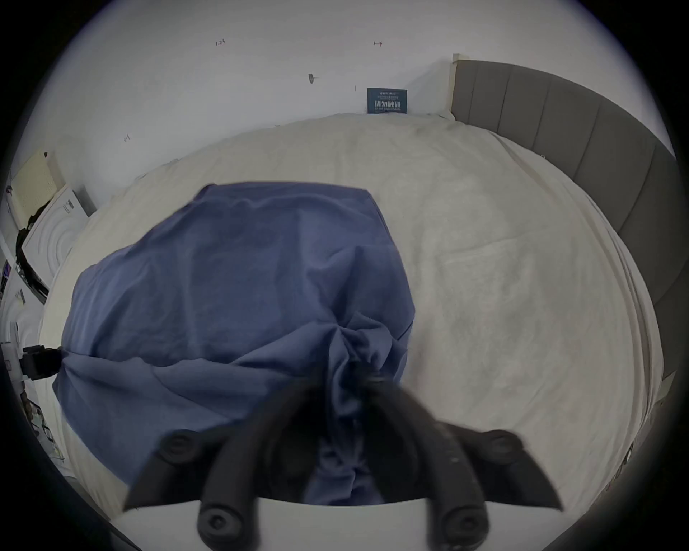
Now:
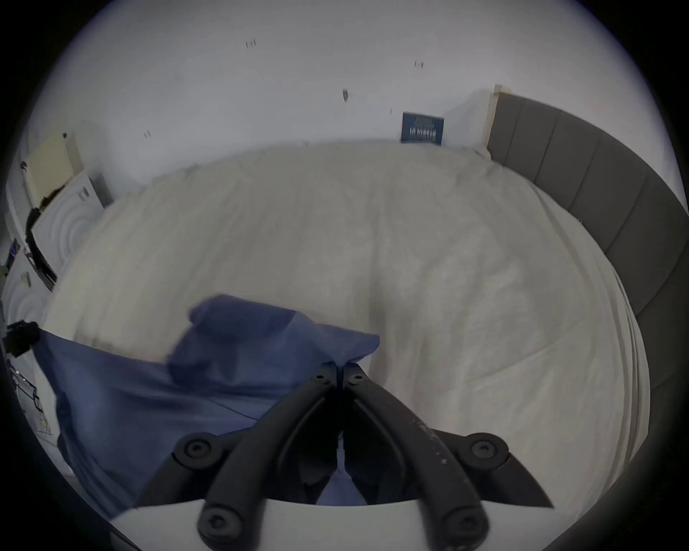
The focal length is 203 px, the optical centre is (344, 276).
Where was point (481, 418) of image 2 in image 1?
[462, 292]
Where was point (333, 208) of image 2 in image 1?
[300, 157]
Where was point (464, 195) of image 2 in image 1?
[422, 140]
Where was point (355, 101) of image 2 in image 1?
[320, 82]
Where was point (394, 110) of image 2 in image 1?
[358, 87]
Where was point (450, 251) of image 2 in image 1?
[406, 171]
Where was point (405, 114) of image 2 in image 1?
[369, 90]
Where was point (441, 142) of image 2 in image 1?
[406, 111]
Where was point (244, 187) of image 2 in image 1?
[221, 161]
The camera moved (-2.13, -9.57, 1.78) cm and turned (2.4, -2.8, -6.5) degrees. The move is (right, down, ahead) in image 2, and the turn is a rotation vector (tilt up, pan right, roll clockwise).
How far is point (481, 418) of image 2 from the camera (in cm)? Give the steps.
In image 1: (462, 292)
Lens distortion: too large to triangulate
Estimated depth ~ 12.4 cm
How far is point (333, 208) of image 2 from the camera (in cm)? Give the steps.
In image 1: (300, 157)
Lens distortion: too large to triangulate
Estimated depth ~ 31.0 cm
